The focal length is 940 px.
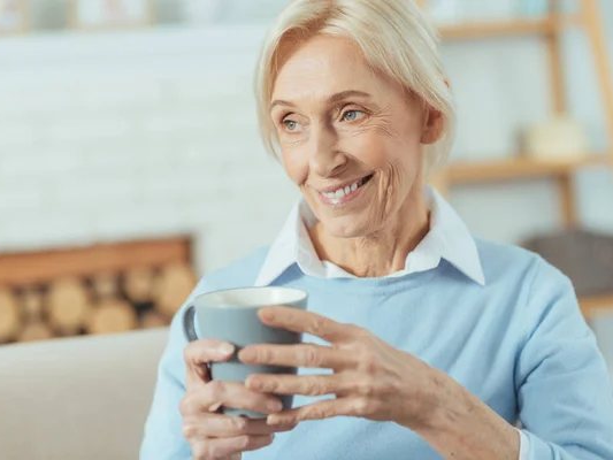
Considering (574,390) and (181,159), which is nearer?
(574,390)

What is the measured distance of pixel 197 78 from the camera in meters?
3.29

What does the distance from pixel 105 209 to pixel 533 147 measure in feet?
5.24

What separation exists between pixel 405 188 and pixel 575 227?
2.48 m

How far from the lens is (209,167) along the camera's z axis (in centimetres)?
331

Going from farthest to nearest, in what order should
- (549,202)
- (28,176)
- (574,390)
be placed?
(549,202)
(28,176)
(574,390)

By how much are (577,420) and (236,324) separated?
1.76 ft

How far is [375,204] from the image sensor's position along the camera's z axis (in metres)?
1.29

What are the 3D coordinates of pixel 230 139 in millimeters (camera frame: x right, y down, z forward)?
(-269, -320, 3325)

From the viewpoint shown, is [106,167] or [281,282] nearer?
[281,282]

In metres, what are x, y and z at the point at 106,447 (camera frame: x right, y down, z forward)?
(-0.30, 0.33, 1.41)

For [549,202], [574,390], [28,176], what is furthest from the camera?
[549,202]

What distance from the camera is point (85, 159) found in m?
3.21

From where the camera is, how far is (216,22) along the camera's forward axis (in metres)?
3.35

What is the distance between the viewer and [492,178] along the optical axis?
3685 mm

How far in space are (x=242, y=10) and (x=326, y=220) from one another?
2.25 meters

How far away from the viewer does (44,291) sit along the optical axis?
129 inches

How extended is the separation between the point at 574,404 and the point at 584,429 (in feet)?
0.11

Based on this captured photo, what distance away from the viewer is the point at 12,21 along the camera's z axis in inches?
125

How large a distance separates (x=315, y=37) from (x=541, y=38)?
8.67 feet

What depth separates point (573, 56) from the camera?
3.71 m

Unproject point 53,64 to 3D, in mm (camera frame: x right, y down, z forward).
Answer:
(-858, -560, 3176)
